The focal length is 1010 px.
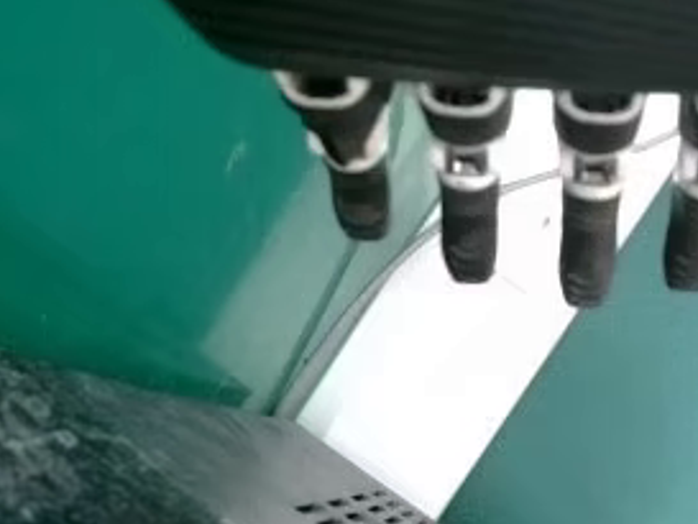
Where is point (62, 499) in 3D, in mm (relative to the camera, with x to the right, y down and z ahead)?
(-56, 45, 186)

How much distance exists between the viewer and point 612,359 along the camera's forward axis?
0.620 m

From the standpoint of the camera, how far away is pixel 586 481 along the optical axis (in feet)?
2.043

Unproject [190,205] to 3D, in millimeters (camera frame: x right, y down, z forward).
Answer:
(-53, -19, 329)

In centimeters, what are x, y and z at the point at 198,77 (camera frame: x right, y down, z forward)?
(-4.5, -5.4, 29.1)

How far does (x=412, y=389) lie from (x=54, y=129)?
1.358 ft

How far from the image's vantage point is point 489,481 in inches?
25.07

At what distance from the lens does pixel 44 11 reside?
213mm

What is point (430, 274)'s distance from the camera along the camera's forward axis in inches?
23.64

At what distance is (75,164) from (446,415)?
1.359ft

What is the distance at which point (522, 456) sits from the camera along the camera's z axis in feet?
2.076

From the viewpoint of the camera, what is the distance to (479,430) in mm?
634

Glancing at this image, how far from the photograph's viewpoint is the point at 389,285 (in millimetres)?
607

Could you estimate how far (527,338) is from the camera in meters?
0.618
